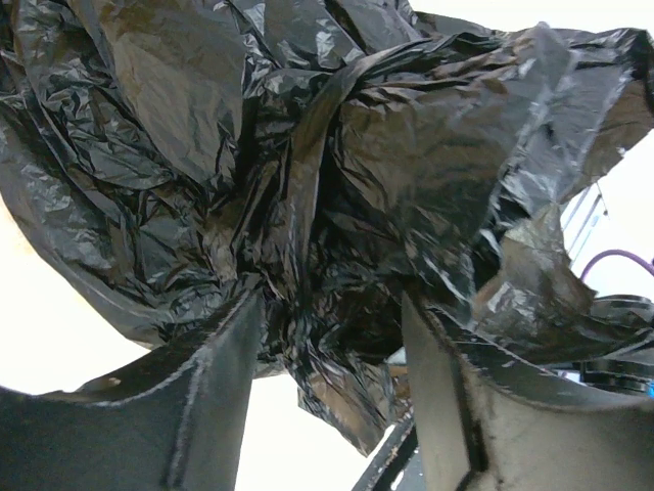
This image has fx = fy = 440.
The camera sees pixel 453,411 at a depth of 8.8 cm.
The range from the camera to pixel 174,368 is 8.4 cm.
Pixel 50,121 appears at a camera distance of 19.4 cm.
Pixel 455,312 has a depth from the camera of 12.9 cm.
Looking at pixel 526,180 and pixel 447,414, what sits nearer the lens is pixel 447,414.
Pixel 343,142 has a depth from the camera of 13.2 cm.
